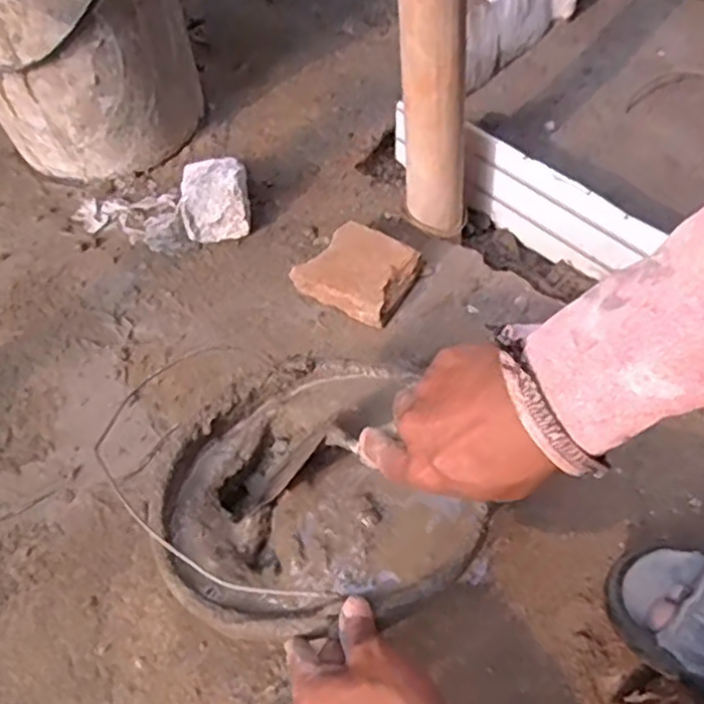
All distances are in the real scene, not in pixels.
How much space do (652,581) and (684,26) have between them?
0.87 meters

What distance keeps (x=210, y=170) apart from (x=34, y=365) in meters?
0.31

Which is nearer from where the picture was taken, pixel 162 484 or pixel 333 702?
pixel 333 702

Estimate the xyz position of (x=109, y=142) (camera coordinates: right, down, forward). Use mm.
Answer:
(-307, -265, 872)

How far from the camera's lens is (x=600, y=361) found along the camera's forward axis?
0.28 meters

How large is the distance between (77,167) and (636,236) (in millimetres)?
696

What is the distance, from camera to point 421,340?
2.506 feet

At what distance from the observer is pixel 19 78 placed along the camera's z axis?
79.2 cm

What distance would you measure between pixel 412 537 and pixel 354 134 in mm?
633

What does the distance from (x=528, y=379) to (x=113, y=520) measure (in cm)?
50.9

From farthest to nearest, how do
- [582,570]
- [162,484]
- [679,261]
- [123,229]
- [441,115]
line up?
[123,229] → [441,115] → [582,570] → [162,484] → [679,261]

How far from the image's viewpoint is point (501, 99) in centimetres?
100.4

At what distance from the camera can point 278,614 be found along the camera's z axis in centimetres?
46.8

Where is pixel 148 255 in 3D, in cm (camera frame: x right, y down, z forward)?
(-25.1, -11.9, 85.2)

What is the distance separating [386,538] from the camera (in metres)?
0.48

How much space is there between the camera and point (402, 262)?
77.8 centimetres

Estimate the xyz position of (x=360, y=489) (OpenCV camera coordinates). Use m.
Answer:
(0.006, 0.100, 0.505)

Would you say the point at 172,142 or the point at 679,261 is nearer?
the point at 679,261

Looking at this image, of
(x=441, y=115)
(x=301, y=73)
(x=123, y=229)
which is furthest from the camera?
(x=301, y=73)

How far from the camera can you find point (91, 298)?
0.83m

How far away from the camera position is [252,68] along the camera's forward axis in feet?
3.46

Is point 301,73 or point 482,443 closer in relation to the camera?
point 482,443

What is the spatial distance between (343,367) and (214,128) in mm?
549
